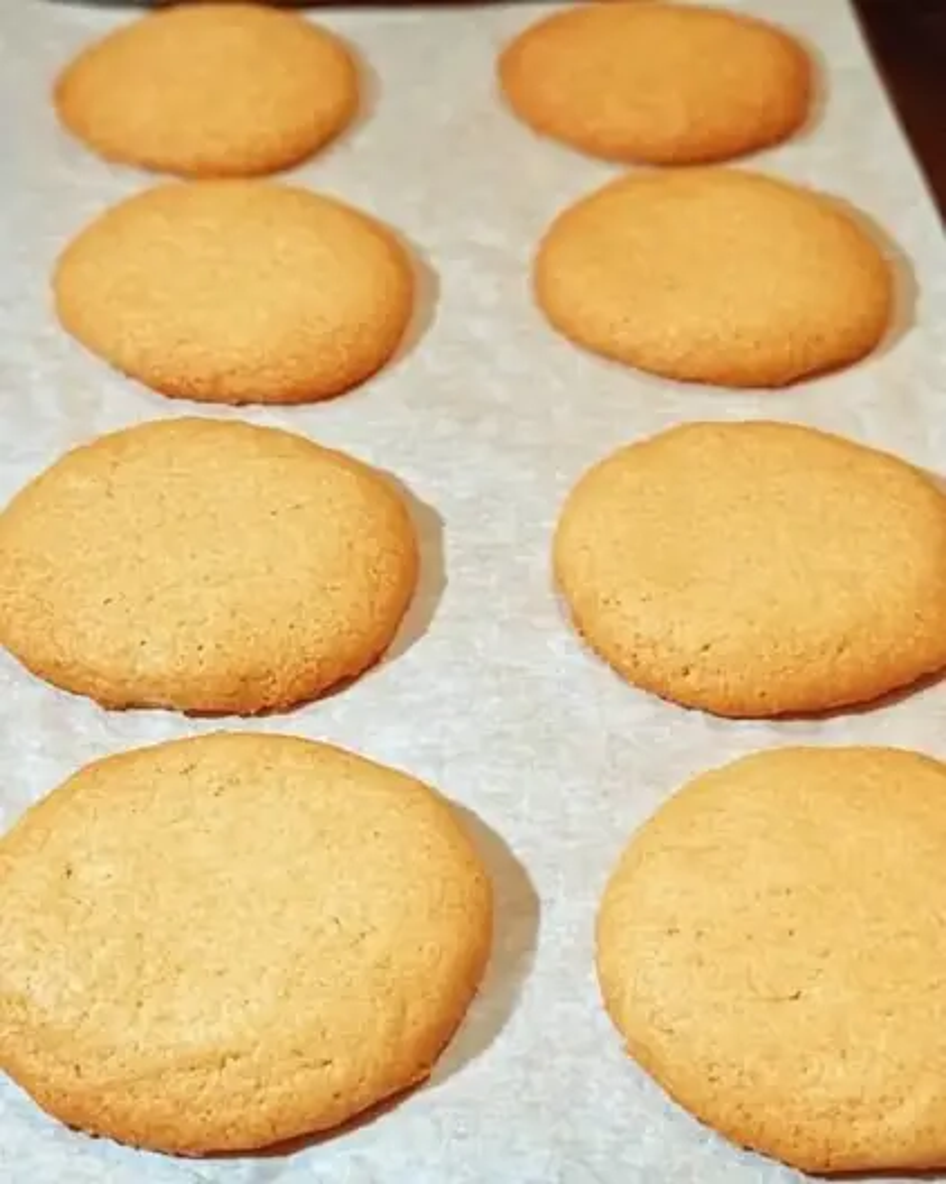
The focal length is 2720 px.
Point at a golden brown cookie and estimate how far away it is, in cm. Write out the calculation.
Location: (238, 294)
Edge pixels: (54, 281), (409, 303)
Apparent span = √((409 - 54)² + (303 - 281)²) = 356 px
Actual span ≈ 7.4 cm
Distance from the camera = focal length · actual span / apparent span = 2720 · 7.4 / 356 = 56.5 cm
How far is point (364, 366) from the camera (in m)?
0.560
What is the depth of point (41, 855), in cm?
47.4
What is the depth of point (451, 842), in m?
0.478
